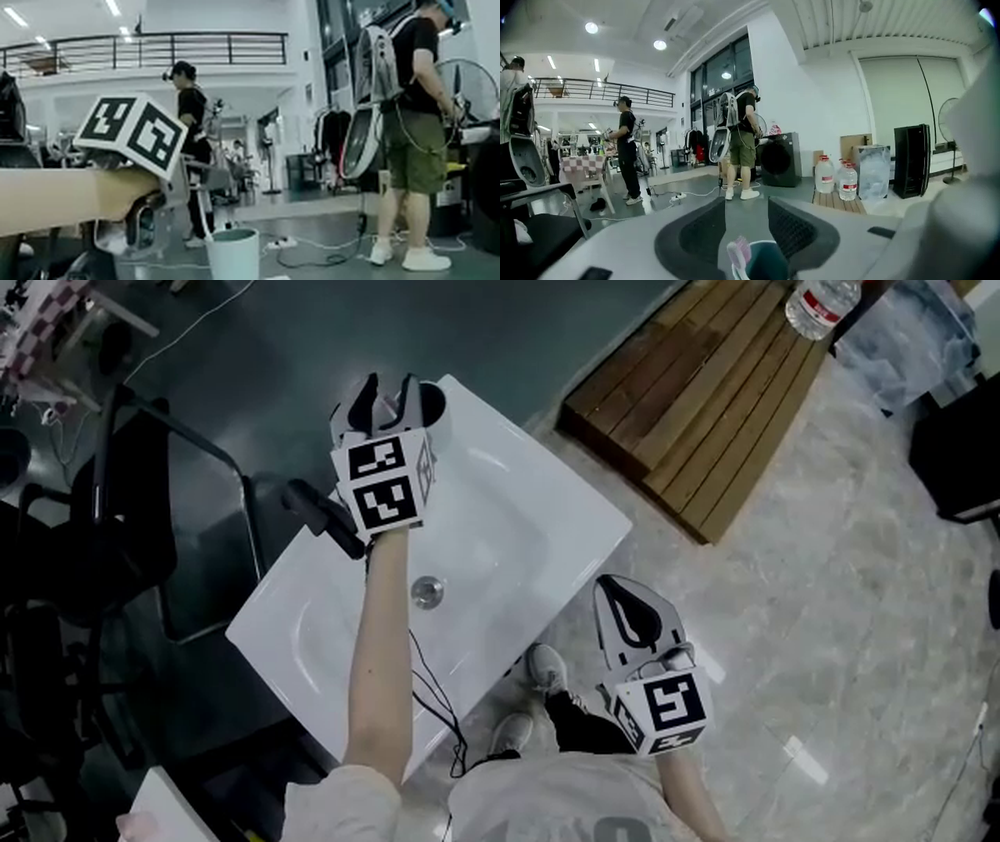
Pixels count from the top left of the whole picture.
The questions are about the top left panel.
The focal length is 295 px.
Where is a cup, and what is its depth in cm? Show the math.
Position in the image: (234, 263)
Edges: (211, 267), (260, 266)
Size in the image = √((260 − 211)² + (267 − 266)²) = 49 px
Physical size ≈ 7.6 cm
Depth = focal length × physical size / size in the image = 295 × 7.6 / 49 = 45.8 cm
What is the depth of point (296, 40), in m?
6.44
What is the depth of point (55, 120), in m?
5.56
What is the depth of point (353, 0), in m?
4.84
